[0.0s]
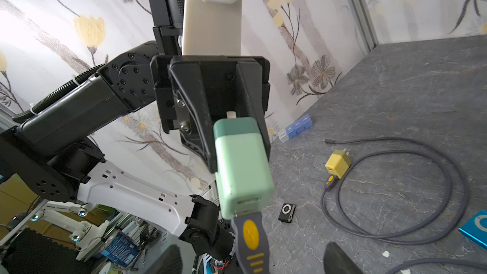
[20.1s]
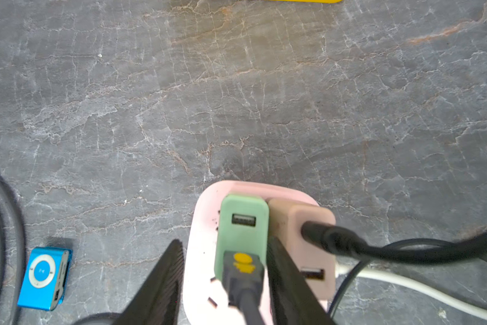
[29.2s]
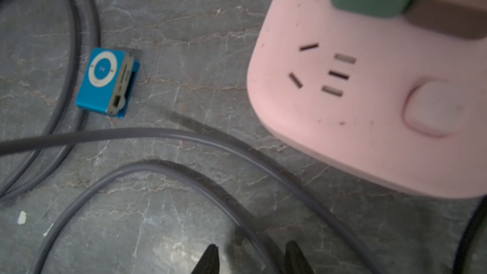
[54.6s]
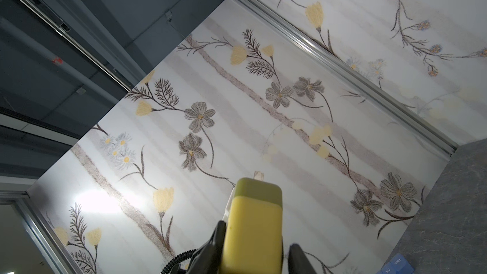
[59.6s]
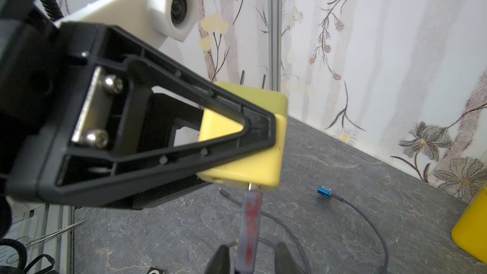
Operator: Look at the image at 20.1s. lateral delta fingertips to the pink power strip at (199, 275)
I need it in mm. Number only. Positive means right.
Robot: -15
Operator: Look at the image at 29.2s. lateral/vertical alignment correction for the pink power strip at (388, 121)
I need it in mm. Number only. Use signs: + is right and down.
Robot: (+48, -64)
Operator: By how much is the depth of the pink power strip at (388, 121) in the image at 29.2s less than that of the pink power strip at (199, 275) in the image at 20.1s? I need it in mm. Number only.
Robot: 71
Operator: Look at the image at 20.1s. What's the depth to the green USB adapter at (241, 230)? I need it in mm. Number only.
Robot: 91
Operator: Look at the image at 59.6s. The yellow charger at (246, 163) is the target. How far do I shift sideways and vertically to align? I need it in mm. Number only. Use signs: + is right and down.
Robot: (-1, -44)
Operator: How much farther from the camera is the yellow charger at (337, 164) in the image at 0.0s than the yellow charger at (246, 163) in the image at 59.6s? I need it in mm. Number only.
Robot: 329
